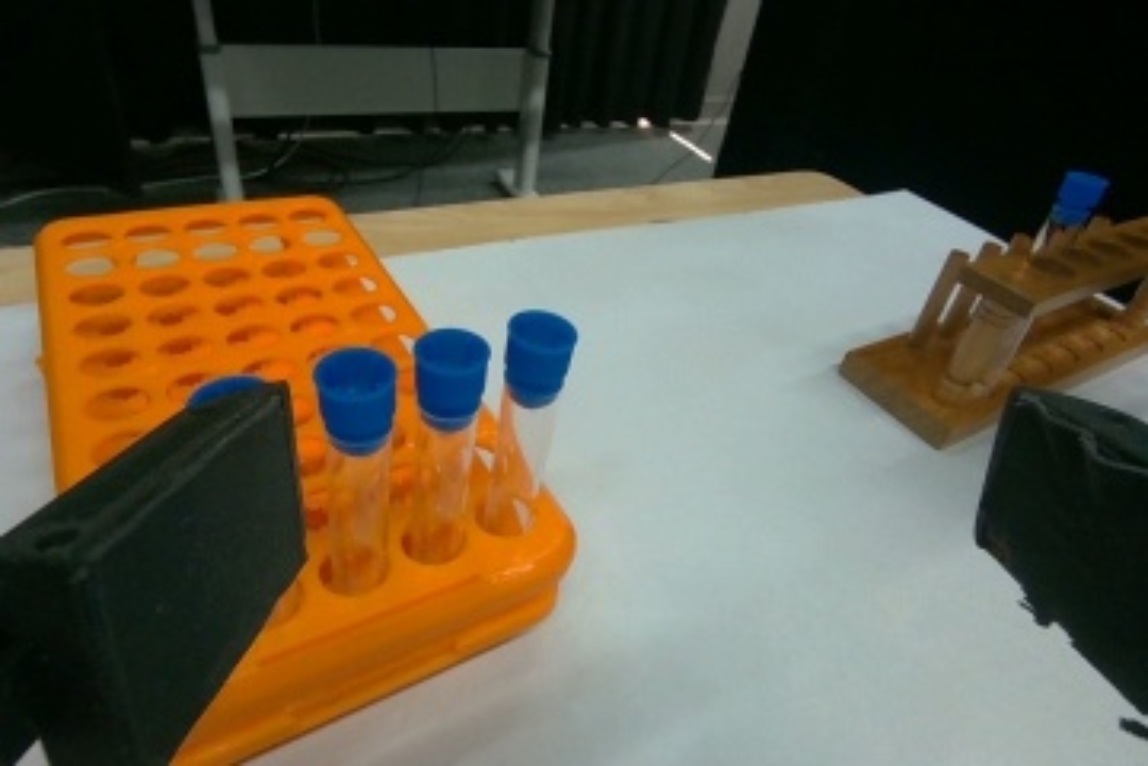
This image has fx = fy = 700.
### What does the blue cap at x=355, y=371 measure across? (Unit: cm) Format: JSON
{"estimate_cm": 1.4}

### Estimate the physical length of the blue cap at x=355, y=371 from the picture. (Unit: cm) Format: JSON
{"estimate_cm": 2.1}

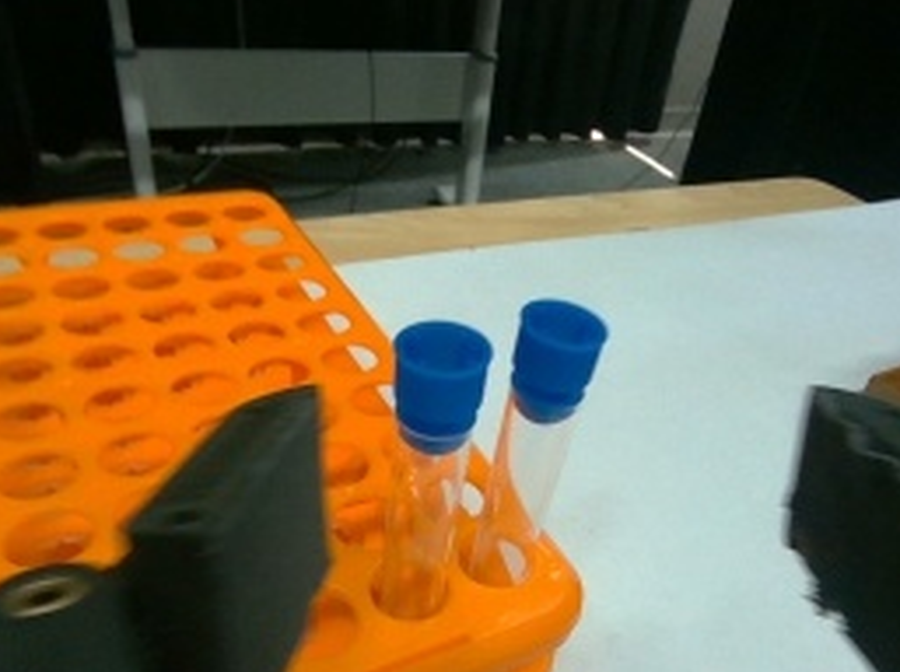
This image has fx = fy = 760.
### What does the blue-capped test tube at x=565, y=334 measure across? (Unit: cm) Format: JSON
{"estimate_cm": 1.4}

